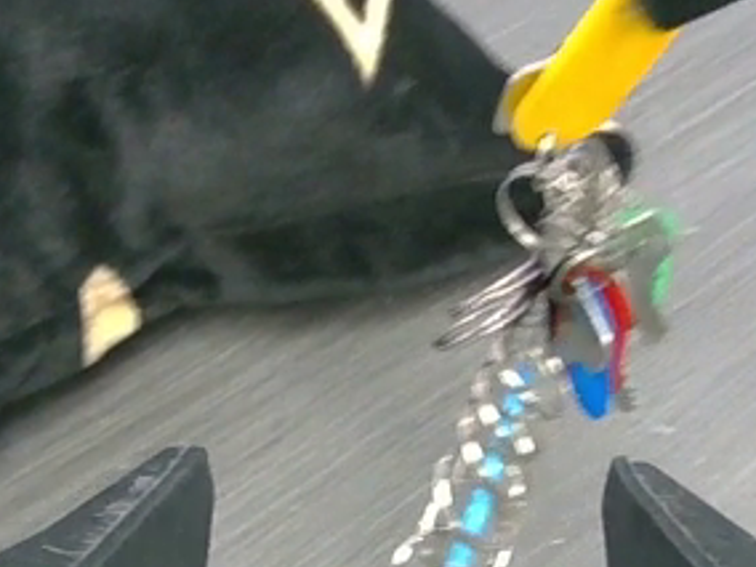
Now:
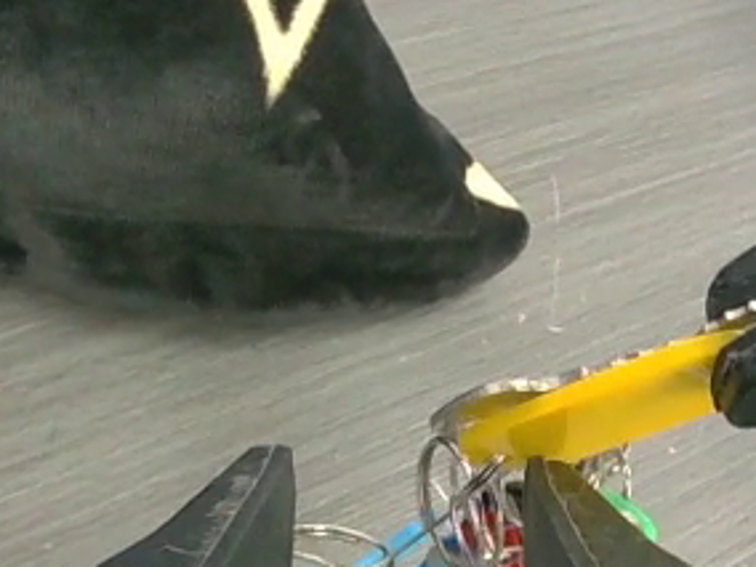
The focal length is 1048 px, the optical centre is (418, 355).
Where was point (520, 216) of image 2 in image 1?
[622, 137]
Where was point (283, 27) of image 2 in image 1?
[360, 19]
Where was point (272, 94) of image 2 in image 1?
[368, 75]
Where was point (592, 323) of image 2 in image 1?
[723, 216]
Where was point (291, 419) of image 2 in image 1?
[472, 362]
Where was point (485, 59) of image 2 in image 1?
[563, 32]
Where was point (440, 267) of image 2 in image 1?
hidden
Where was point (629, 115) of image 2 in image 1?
[709, 37]
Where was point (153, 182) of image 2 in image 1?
[297, 180]
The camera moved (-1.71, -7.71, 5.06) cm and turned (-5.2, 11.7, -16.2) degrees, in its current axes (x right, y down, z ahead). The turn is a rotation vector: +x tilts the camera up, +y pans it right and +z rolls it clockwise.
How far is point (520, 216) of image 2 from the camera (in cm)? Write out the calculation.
Same point in image 1: (622, 137)
Lens distortion: small
Corrected for the turn = (622, 137) rotated by (5.2, -11.7, 16.2) degrees = (476, 79)
Parallax in y = 79 − 216 = -137 px
Pixels from centre = 79 − 355 = -276 px
Depth = (focal length × move down − pixels from centre × move ahead) ÷ parallax = (1048 × (-7.71) − (-276) × 5.06) ÷ (-137) = (-8080.08 − (-1396.56)) ÷ (-137) = -6683.52 ÷ (-137) = 48.8 cm
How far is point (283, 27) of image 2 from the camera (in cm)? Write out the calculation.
Same point in image 1: (360, 19)
Lens distortion: small
Corrected for the turn = (360, 19) rotated by (5.2, -11.7, 16.2) degrees = (254, -132)
Parallax in y = -132 − 27 = -159 px
Pixels from centre = -132 − 355 = -487 px
Depth = (focal length × move down − pixels from centre × move ahead) ÷ parallax = (1048 × (-7.71) − (-487) × 5.06) ÷ (-159) = (-8080.08 − (-2464.22)) ÷ (-159) = -5615.86 ÷ (-159) = 35.3 cm
